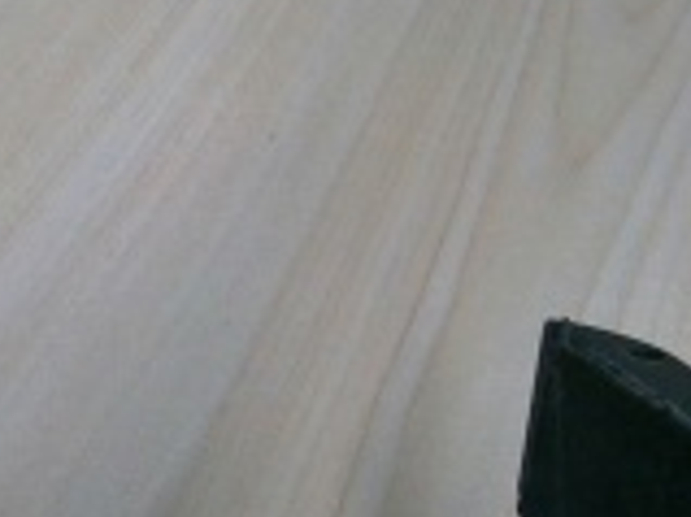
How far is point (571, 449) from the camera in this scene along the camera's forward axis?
0.097 meters

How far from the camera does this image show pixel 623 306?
0.535 feet

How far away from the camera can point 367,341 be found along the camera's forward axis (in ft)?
0.506

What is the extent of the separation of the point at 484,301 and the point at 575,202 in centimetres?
2.7

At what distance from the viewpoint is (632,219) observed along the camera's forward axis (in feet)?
0.568

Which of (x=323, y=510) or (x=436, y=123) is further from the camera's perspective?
(x=436, y=123)

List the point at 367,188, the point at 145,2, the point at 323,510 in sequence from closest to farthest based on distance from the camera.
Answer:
the point at 323,510 < the point at 367,188 < the point at 145,2

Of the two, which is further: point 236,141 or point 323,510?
point 236,141

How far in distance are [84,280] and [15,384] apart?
22mm

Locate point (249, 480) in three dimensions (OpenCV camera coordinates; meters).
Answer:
(-0.014, 0.033, 0.139)

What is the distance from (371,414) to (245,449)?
2.0 centimetres

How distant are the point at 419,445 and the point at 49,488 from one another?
0.056m

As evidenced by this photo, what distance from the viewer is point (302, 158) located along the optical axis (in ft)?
0.568

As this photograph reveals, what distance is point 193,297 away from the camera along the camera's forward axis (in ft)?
0.508

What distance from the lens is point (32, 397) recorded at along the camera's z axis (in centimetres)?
14.2

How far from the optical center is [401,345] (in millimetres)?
155

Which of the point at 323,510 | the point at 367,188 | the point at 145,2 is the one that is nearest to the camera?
the point at 323,510

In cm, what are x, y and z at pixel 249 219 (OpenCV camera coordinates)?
(-1.7, -0.7, 16.5)

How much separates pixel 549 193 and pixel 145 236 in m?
0.070

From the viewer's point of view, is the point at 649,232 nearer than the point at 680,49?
Yes

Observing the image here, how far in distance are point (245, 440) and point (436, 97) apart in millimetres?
78

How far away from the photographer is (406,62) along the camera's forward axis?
0.618 ft

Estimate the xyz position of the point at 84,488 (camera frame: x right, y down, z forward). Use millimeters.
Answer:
(-39, 34, 135)
